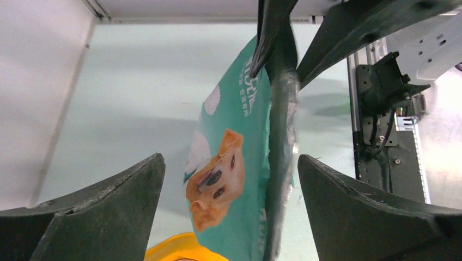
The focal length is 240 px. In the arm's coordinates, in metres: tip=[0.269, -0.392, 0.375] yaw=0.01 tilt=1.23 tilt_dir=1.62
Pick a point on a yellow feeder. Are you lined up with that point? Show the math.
Yellow feeder: pixel (180, 248)
Spot straight below the gripper: (249, 198)
Gap right in the picture ≈ -0.133 m
Gap up in the picture ≈ -0.096 m
Picture right, in the arm's axes = (cos(yaw), sin(yaw)) = (cos(0.01), sin(0.01)) = (1.000, 0.010)
Picture up, in the arm's axes = (-sin(yaw), cos(yaw)) = (-0.010, 1.000)
Move = gap right * picture right + gap up * picture up = -0.133 * (1.000, 0.010) + (-0.096) * (-0.010, 1.000) = (-0.132, -0.097) m
New position = tip + move = (0.269, -0.392) + (-0.132, -0.097) = (0.137, -0.489) m
Length of the move = sqrt((-0.132)^2 + (-0.097)^2) = 0.164 m
Lined up (within 0.02 m)? 0.164 >= 0.02, so no
